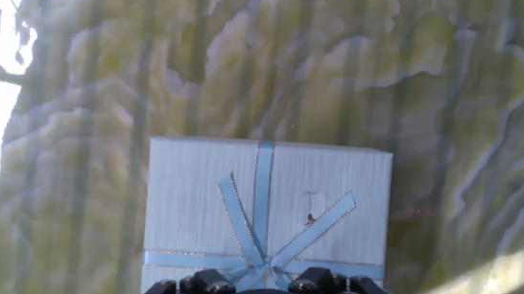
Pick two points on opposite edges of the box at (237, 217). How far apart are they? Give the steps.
True size ≈ 14.0 cm
Edge pixels: (147, 213), (385, 226)
Size in the image = √((385 − 147)² + (226 − 213)²) = 238 px
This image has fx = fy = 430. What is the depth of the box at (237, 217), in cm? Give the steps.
Depth = focal length × true size / size in the image = 430 × 14.0 / 238 = 25.3 cm
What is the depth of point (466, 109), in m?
0.324
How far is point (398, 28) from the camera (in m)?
0.320
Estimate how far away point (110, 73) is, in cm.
32.0
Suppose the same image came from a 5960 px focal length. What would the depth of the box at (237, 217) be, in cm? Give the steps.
Depth = focal length × true size / size in the image = 5960 × 14.0 / 238 = 350.6 cm
